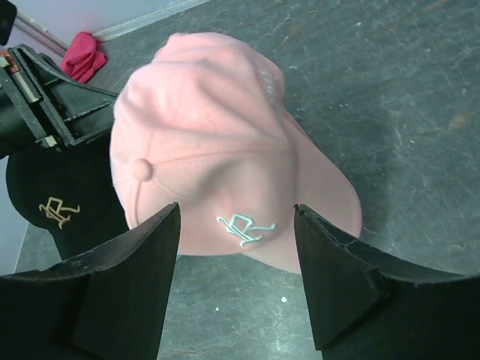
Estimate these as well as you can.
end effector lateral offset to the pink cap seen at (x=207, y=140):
0.7 inches left
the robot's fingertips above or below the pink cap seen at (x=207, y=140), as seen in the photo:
below
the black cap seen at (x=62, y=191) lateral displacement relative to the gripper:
9.0 inches left
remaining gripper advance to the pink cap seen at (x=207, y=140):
2.3 inches
